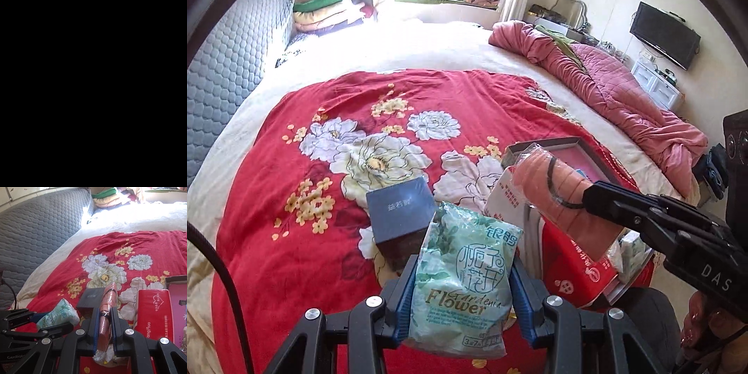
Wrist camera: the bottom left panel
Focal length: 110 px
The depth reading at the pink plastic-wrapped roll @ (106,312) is 11.5 cm.
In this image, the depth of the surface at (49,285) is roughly 51.7 cm.
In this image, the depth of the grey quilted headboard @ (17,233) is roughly 63.2 cm.
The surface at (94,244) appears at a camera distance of 65.8 cm.
